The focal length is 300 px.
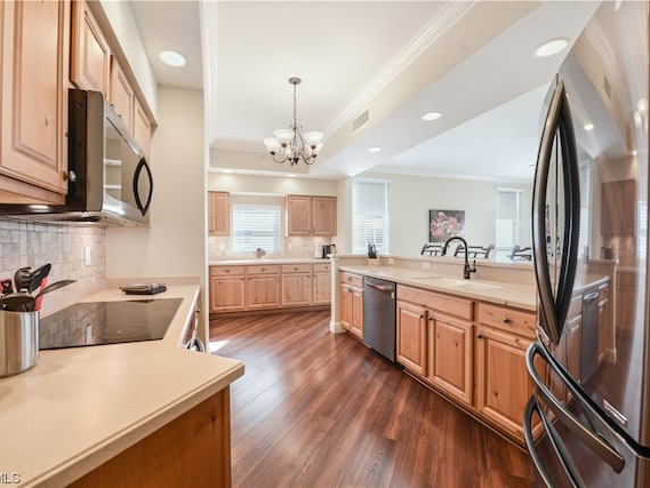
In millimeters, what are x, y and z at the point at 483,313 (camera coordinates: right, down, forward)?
(1042, 461, 2043)

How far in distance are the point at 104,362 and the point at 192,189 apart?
173 centimetres

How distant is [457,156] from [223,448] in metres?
5.79

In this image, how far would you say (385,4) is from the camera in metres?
2.09

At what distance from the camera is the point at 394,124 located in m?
3.05

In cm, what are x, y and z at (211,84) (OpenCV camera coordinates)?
(-117, -164, 301)

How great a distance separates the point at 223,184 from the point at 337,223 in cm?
225

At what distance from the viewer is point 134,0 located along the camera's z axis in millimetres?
1476

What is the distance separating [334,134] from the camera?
4267 millimetres

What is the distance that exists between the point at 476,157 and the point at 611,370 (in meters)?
5.71

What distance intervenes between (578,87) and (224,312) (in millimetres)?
4823

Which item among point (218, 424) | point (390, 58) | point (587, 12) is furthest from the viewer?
point (390, 58)

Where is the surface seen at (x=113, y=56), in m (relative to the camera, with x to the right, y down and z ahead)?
(-1.05, -0.93, 1.43)

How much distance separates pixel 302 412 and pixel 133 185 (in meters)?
1.87

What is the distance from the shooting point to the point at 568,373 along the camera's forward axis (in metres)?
0.83

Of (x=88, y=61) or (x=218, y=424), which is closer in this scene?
(x=218, y=424)

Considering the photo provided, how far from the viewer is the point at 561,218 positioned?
3.02 feet

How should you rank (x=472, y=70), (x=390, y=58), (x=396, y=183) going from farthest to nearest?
(x=396, y=183) → (x=390, y=58) → (x=472, y=70)

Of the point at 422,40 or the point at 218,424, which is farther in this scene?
the point at 422,40

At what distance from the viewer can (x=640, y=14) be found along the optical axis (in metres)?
0.59

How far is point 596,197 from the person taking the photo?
742mm

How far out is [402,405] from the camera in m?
2.33

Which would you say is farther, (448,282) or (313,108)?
(313,108)
